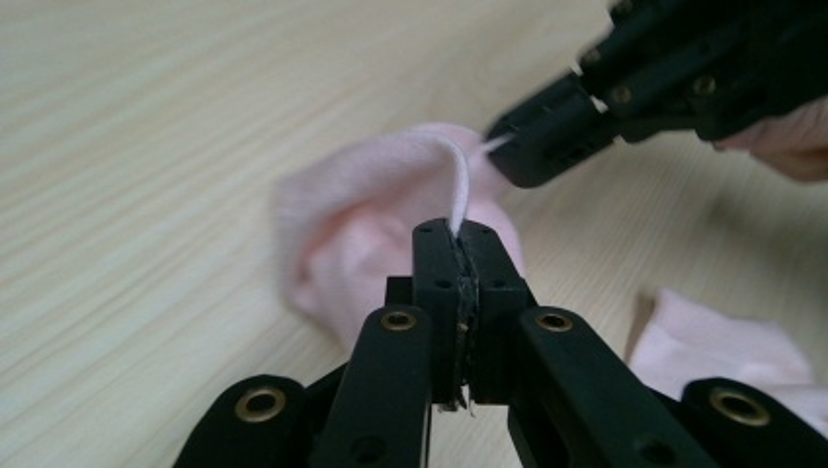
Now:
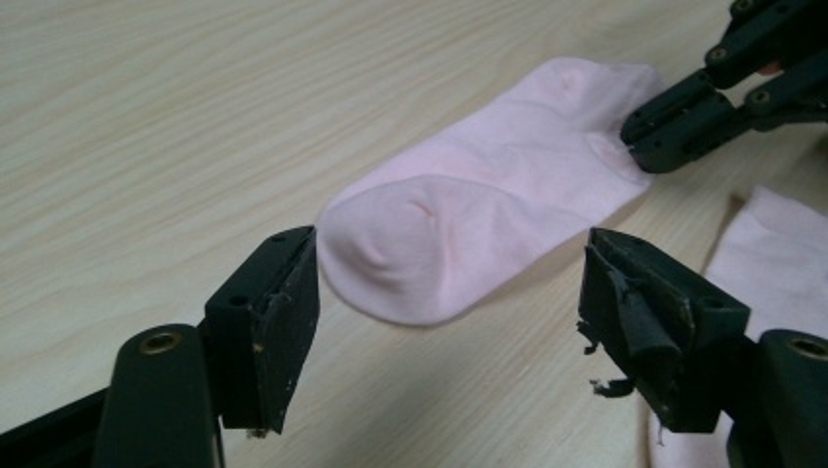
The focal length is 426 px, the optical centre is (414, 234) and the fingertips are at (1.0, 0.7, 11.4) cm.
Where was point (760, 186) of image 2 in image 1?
[666, 290]
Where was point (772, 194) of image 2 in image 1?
[678, 299]
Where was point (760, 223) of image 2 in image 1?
[670, 335]
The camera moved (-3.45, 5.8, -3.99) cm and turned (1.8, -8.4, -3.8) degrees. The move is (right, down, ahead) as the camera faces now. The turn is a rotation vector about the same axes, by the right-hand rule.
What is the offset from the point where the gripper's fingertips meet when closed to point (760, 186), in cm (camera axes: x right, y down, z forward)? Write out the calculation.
Same point in image 1: (666, 290)
Lens distortion: small
Without the rotation = (666, 290) rotated by (-1.8, 8.4, 3.8) degrees = (755, 331)
Parallax in y = 331 - 186 = 145 px
Pixels from centre = 331 - 234 = 97 px
Depth = (focal length · move down - pixels from centre · move ahead) / parallax = (426 · 5.8 - 97 · (-3.99)) / 145 = (2470.8 - (-387.03)) / 145 = 2857.83 / 145 = 19.7 cm
Right of the camera ≈ 16.2 cm
Down from the camera ≈ -2.3 cm
Offset = (right, down, depth) - fingertips = (16.2, -2.3, 19.7) - (1.0, 0.7, 11.4) = (15.2, -3.0, 8.3) cm
Is that point where the fingertips would close? no
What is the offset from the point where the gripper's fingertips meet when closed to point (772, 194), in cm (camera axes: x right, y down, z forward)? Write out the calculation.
Same point in image 1: (678, 299)
Lens distortion: small
Without the rotation = (678, 299) rotated by (-1.8, 8.4, 3.8) degrees = (770, 343)
Parallax in y = 343 - 194 = 149 px
Pixels from centre = 343 - 234 = 109 px
Depth = (focal length · move down - pixels from centre · move ahead) / parallax = (426 · 5.8 - 109 · (-3.99)) / 149 = (2470.8 - (-434.91)) / 149 = 2905.71 / 149 = 19.5 cm
Right of the camera ≈ 16.6 cm
Down from the camera ≈ -1.9 cm
Offset = (right, down, depth) - fingertips = (16.6, -1.9, 19.5) - (1.0, 0.7, 11.4) = (15.6, -2.6, 8.1) cm
Is that point where the fingertips would close? no
